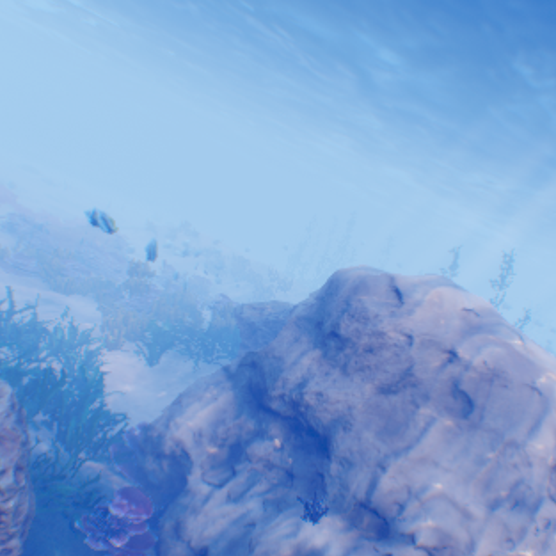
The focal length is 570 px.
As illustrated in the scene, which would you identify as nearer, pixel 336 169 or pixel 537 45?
pixel 537 45

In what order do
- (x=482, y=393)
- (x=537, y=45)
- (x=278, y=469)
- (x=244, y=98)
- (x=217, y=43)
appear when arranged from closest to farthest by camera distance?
(x=482, y=393)
(x=278, y=469)
(x=537, y=45)
(x=217, y=43)
(x=244, y=98)

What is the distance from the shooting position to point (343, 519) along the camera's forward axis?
8442 millimetres

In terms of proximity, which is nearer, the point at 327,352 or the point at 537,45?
the point at 327,352

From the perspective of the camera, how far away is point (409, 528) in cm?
788

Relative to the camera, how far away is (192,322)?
736 inches

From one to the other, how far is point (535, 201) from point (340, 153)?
20411 mm

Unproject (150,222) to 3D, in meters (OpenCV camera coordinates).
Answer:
(-9.10, -3.78, 41.56)

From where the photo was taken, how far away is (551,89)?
61.3ft

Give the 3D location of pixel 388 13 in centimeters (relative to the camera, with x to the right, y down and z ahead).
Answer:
(352, -828, 1855)

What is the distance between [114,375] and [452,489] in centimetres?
1023

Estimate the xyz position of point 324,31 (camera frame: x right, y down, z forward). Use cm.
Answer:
(183, -944, 2273)

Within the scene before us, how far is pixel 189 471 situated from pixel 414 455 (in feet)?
13.3

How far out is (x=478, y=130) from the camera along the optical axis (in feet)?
87.5

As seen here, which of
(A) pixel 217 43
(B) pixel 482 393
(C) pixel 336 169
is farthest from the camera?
(C) pixel 336 169

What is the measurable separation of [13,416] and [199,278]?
2275 cm

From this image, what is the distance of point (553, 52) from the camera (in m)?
16.2

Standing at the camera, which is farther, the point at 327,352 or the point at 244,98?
the point at 244,98

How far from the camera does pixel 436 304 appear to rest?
9.65 metres

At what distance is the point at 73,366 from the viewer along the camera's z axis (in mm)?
15085

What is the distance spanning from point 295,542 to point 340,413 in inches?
88.9

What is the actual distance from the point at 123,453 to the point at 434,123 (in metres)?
23.5

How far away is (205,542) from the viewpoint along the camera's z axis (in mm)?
8944
